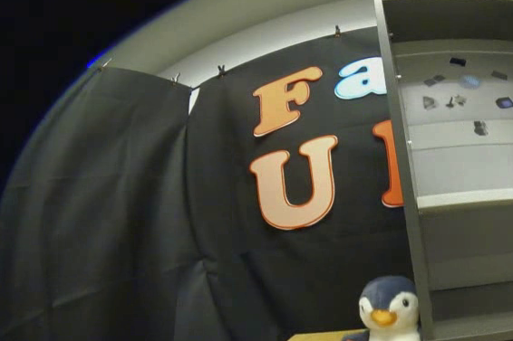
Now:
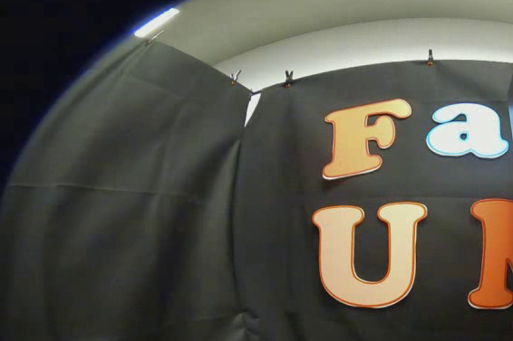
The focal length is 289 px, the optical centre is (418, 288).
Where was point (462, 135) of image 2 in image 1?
[364, 81]
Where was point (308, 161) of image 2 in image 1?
[242, 127]
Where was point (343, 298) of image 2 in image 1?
[280, 224]
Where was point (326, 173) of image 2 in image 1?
[257, 132]
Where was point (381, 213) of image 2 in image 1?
[301, 149]
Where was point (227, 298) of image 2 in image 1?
[188, 249]
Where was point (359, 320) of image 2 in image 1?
[297, 241]
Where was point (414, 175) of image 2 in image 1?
[326, 118]
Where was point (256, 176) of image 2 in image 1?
[203, 148]
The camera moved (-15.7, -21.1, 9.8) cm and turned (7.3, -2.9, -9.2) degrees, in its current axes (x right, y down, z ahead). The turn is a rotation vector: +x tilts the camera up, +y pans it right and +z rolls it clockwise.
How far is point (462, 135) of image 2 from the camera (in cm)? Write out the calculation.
Match in image 1: (364, 81)
Lens distortion: too large to triangulate
Estimated depth ≈ 75.7 cm
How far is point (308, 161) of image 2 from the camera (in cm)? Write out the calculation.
Match in image 1: (242, 127)
Lens distortion: too large to triangulate
Estimated depth ≈ 78.4 cm
